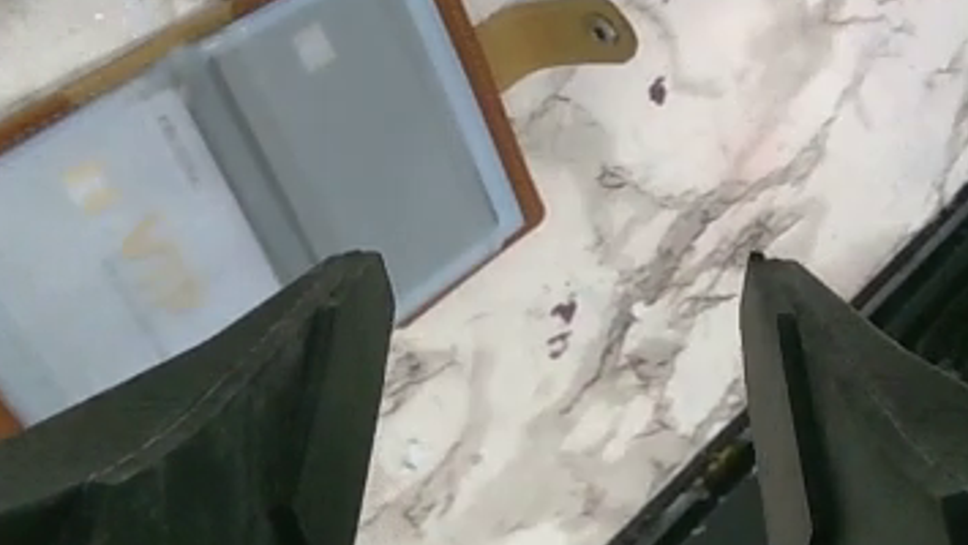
Should the hand be moved left or right to match up with the wallet at 314,118? Use a full sentence. Compared with the jaws, the wallet at 314,118 is off to the left.
